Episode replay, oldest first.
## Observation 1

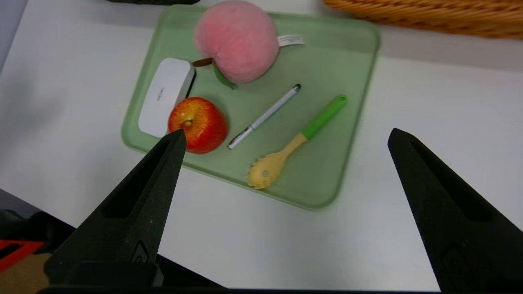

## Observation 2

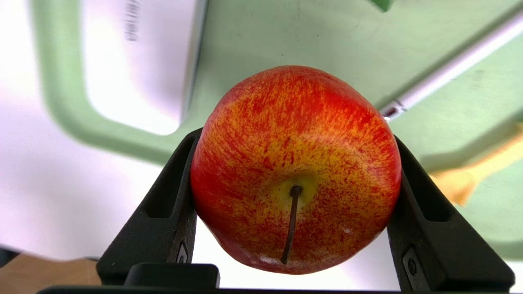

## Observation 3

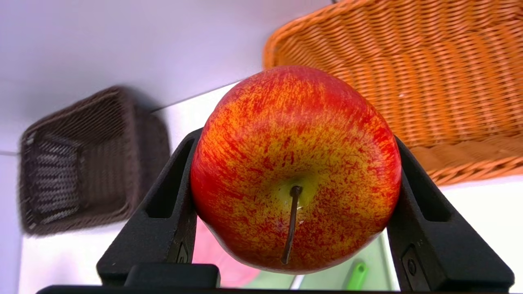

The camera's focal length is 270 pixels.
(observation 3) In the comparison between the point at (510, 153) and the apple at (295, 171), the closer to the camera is the apple at (295, 171).
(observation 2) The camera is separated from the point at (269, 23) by six inches.
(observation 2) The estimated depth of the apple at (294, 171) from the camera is three inches.
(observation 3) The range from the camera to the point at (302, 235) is three inches.
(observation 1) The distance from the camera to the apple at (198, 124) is fourteen inches.
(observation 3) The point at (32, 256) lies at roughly twenty-four inches from the camera.
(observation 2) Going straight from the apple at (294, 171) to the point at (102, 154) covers eight inches.
